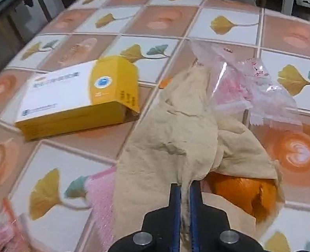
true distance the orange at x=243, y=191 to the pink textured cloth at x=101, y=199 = 10.8 cm
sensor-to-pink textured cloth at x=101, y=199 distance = 17.7 cm
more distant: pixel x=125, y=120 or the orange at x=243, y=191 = pixel x=125, y=120
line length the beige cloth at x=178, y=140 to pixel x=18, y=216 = 17.2 cm
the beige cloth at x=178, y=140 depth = 13.4 cm
